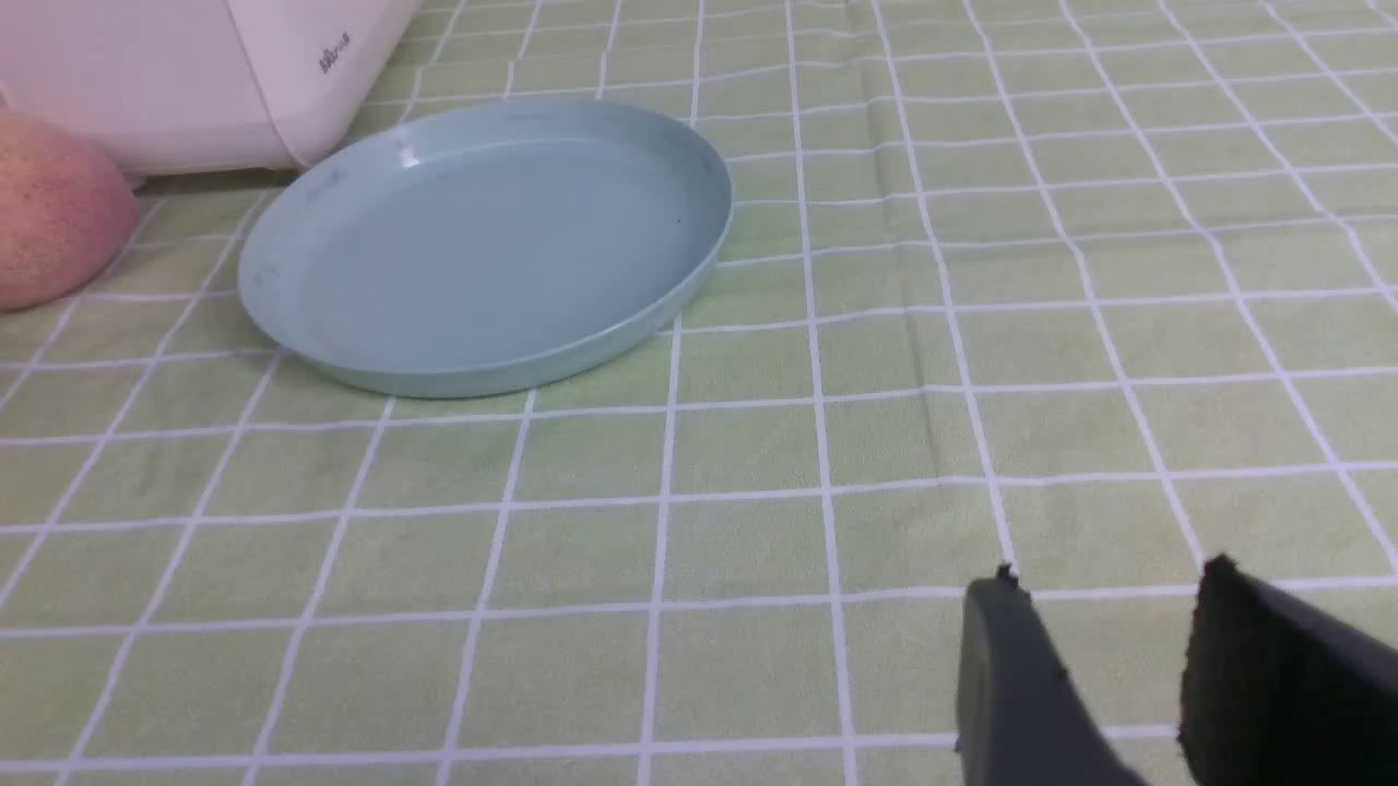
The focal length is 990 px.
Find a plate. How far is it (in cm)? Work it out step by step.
Location: (493, 243)
Edge pixels: (241, 292), (731, 207)
Apparent span = √((731 − 241)² + (292 − 207)²) = 497 px
Physical span ≈ 18.2 cm
Depth = focal length × physical span ÷ apparent span = 990 × 18.2 ÷ 497 = 36.3 cm
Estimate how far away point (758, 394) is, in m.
0.322
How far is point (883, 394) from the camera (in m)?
0.316
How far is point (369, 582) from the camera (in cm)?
28.0
